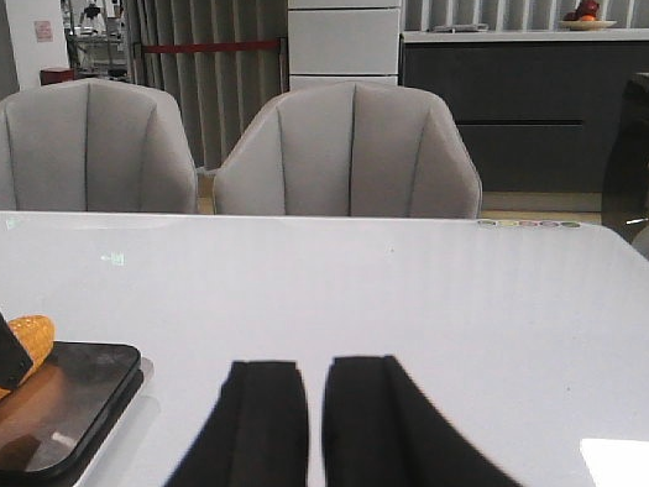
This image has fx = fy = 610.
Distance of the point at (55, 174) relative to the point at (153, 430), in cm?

Looks like 91.6 cm.

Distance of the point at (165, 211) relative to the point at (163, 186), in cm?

Looks like 4.8 cm.

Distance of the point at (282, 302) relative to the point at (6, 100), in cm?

Looks like 87.4 cm.

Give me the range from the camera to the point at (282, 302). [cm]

Maybe 62.9 cm.

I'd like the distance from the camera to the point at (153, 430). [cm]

42.8 cm from the camera.

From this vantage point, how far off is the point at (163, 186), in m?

Somewhere near 1.124 m.

